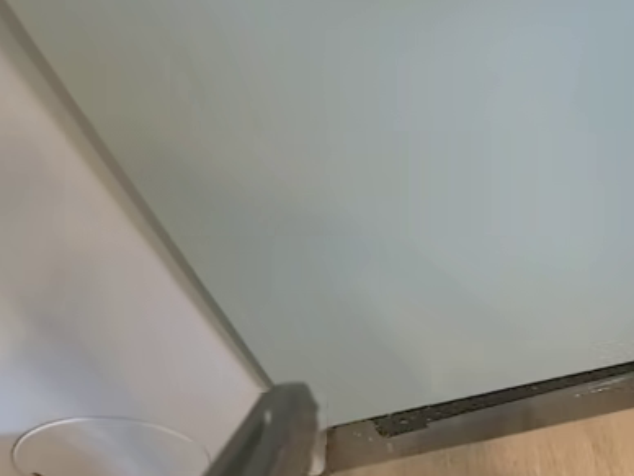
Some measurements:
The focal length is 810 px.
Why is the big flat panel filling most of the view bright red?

It isn't red; the big panel is a pale grey-green.

what is distance of the pale green cabinet door near <584, 38> to the camera

28.6 cm.

Quick one: depth of the spot at pixel <392, 247>?

36.5 cm.

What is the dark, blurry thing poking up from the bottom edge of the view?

Probably a gripper finger

How far away from the viewer does the spot at pixel <343, 108> sit?

31.4 cm.

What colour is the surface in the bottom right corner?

Light wood brown

